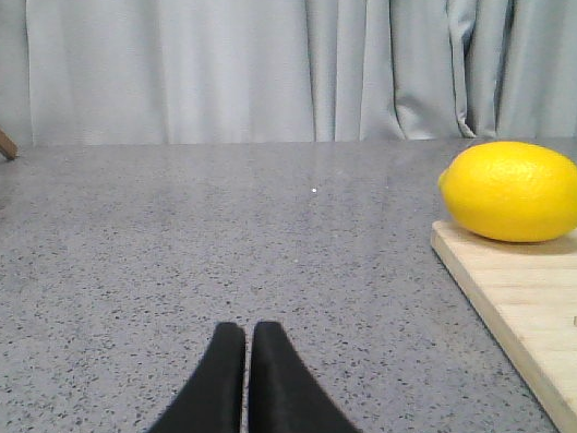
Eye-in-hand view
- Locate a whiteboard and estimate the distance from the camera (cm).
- Whiteboard not found.
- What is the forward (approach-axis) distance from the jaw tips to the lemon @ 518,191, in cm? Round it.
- 20 cm.
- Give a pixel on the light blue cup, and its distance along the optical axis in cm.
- Not in the image.
